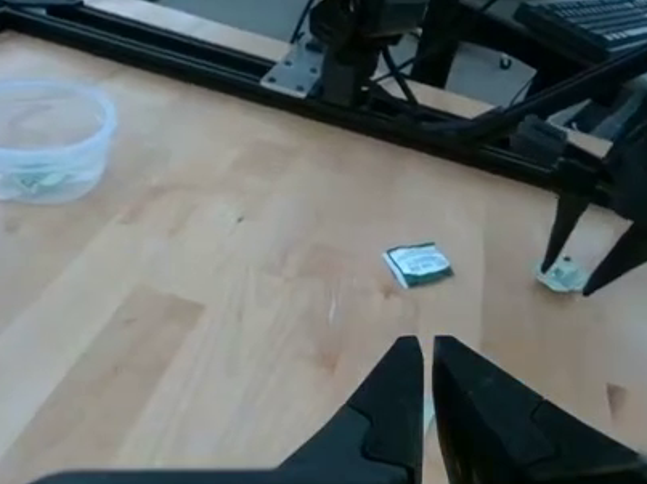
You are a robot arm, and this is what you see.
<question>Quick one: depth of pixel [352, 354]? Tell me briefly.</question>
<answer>About 334 millimeters from the camera.</answer>
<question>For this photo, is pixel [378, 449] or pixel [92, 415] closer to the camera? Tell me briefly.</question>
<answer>That would be pixel [378, 449].</answer>
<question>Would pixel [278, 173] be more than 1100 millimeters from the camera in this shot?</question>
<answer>No.</answer>
